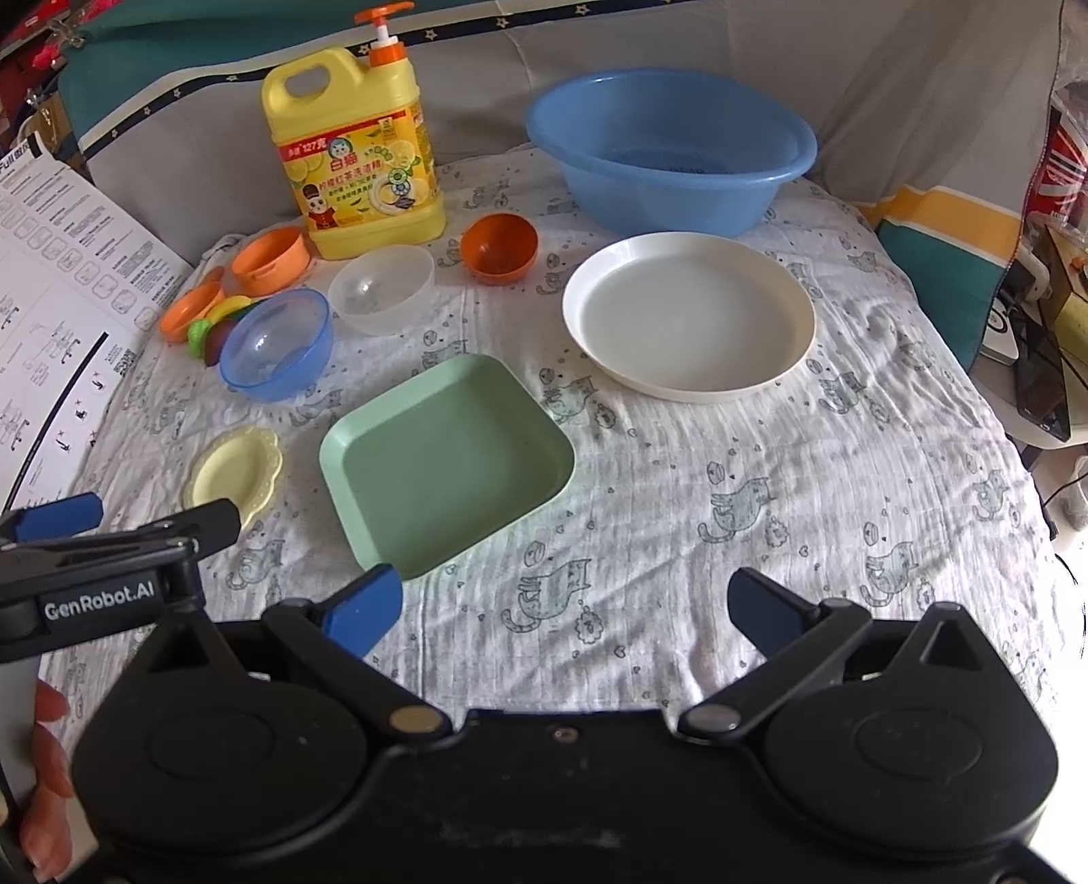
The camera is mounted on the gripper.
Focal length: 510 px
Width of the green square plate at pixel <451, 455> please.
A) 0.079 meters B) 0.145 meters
B)
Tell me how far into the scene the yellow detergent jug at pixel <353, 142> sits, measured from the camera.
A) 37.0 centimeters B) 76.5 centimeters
A)
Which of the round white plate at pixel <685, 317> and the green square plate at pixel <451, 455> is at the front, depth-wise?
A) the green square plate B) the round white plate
A)
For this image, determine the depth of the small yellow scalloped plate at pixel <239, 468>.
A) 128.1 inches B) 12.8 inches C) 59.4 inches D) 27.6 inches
B)
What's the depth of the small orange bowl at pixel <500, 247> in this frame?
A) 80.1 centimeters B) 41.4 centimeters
B)
